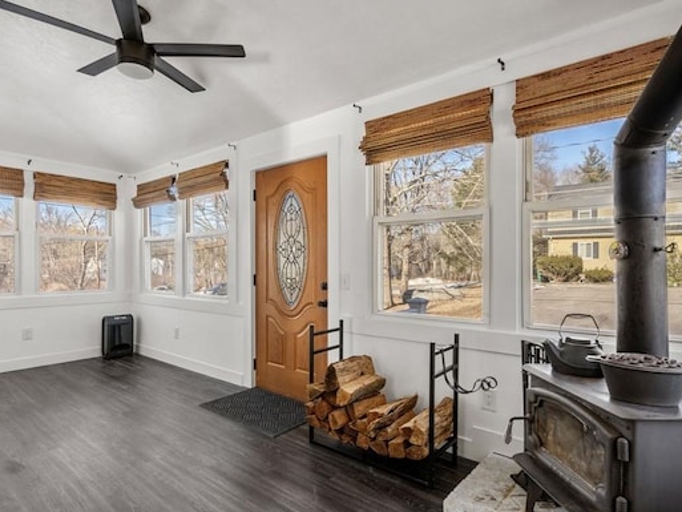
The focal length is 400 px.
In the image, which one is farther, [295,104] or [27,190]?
[27,190]

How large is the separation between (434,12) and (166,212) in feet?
13.1

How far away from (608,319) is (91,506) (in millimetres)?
2891

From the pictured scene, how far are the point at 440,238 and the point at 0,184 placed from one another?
4843 millimetres

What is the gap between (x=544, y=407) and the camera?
71.8 inches

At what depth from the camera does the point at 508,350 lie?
2434 millimetres

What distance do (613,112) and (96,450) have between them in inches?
145

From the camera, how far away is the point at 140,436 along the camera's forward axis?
281 cm

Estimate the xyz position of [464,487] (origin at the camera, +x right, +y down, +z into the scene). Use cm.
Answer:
(62, 117, 206)

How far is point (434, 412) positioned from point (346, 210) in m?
1.60

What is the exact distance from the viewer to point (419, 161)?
291cm

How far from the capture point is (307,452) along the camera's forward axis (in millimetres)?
2637

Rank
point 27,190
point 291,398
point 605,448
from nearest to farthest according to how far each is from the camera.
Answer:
point 605,448, point 291,398, point 27,190

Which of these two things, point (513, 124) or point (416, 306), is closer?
point (513, 124)

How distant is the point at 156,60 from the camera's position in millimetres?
2432

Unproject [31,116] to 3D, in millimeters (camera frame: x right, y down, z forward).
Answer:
(-3179, -1431, 3954)

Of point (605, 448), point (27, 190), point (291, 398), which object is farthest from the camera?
point (27, 190)

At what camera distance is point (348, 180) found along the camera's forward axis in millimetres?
3162

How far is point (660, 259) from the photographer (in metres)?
1.68

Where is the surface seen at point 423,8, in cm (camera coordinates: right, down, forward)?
(46, -140, 227)

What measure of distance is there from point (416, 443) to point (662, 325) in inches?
51.8

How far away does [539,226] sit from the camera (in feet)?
7.90

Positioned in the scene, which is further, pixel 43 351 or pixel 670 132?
pixel 43 351
